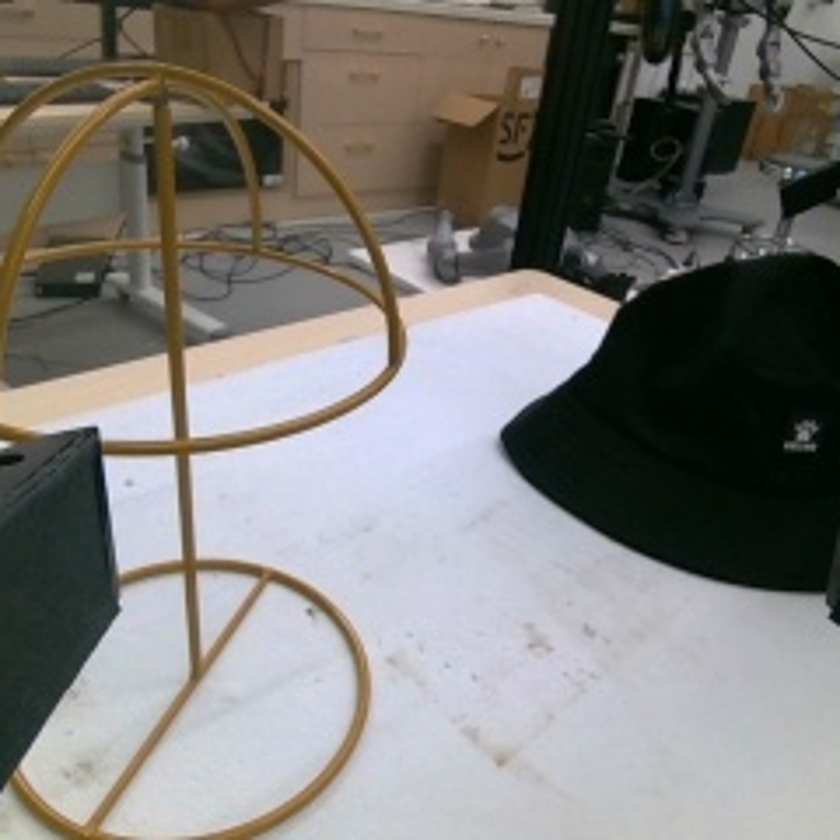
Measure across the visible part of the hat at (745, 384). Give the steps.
Actual span ≈ 21.8 cm
Edges: (639, 548), (826, 260)
Apparent span = sqrt((826 - 639)^2 + (548 - 260)^2) = 343 px
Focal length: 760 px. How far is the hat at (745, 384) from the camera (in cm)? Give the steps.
Depth = focal length * actual span / apparent span = 760 * 21.8 / 343 = 48.3 cm
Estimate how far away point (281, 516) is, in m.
0.458
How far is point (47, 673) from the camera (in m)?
0.079
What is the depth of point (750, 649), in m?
0.403
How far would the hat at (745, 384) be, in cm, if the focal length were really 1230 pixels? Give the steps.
Depth = focal length * actual span / apparent span = 1230 * 21.8 / 343 = 78.2 cm
